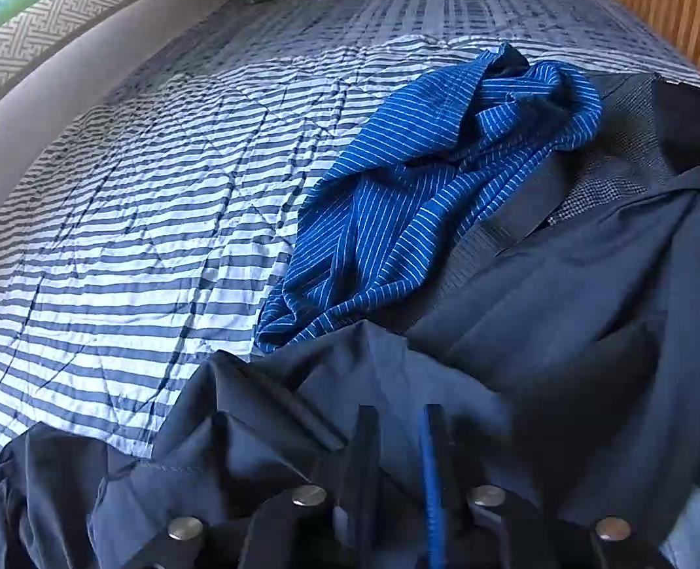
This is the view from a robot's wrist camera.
From the surface at (139, 409) to the surface at (144, 12) it is 126 cm.
Seen from the camera, of the surface at (139, 409) and the surface at (604, 415) the further one is the surface at (139, 409).
The distance between the lens and the surface at (280, 275) is 30 cm.
In this image, the depth of the surface at (144, 12) is roughly 93 cm.
Measured from the camera, the surface at (665, 273) is 14 cm away.
The surface at (364, 118) appears at a camera distance of 42 cm.
Along the camera's viewing axis, the surface at (333, 247) is 28 cm out.
The segment joining the surface at (364, 118) and the surface at (280, 275) has a length of 22 cm.
